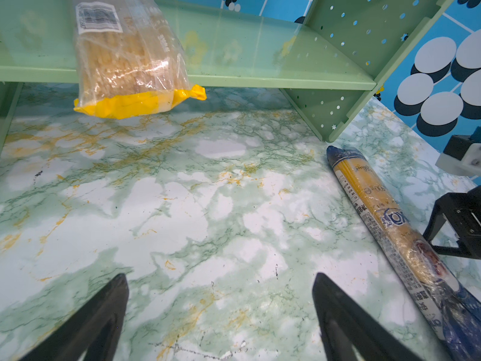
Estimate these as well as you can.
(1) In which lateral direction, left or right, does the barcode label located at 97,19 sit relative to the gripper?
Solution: left
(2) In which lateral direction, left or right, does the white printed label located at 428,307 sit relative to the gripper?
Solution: right
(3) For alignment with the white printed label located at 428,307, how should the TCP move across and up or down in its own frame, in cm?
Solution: 23.1 to the right; 14.3 down
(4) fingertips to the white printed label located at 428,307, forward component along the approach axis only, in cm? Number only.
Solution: 7.0
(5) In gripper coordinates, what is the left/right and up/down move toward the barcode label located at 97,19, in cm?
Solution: 7.5 to the left; 10.8 up
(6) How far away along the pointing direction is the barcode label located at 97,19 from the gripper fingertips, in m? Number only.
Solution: 0.092
